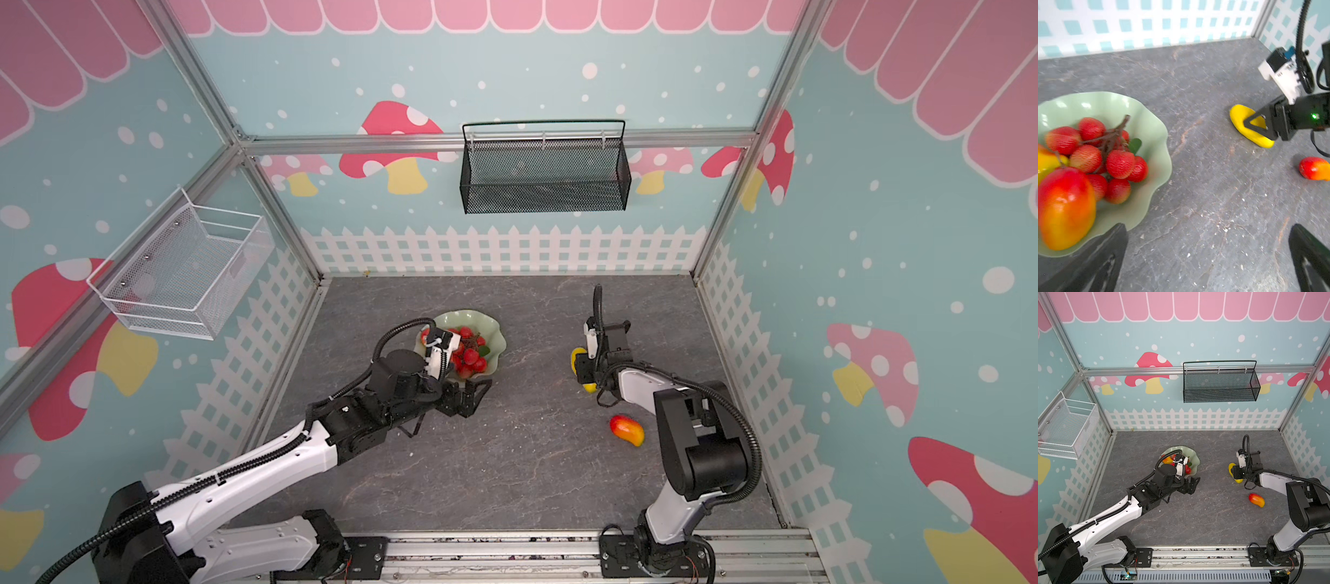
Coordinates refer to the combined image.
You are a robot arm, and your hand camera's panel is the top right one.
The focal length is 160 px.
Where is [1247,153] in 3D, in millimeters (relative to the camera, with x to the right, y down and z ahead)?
(149, 16, 363)

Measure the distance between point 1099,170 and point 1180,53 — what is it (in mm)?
405

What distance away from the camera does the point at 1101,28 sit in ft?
1.47

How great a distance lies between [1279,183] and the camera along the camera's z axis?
0.34m

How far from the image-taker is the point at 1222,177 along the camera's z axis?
0.33 meters

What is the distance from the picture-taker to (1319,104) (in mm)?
232

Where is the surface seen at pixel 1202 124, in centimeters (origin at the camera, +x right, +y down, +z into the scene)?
(4.6, -4.8, 38.6)

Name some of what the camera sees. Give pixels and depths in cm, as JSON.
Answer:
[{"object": "berries", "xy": [1111, 156], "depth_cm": 24.6}]

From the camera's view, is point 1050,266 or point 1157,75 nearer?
point 1050,266

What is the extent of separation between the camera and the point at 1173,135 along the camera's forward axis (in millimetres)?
363

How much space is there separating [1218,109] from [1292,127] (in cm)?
18.9

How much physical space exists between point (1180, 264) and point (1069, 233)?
6.07 inches

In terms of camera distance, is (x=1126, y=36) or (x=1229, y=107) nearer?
(x=1229, y=107)

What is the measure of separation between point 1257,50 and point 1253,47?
0.02m

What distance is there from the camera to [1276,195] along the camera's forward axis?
323 millimetres

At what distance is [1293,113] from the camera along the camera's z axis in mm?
264

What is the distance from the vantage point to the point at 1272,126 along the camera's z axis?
0.28m
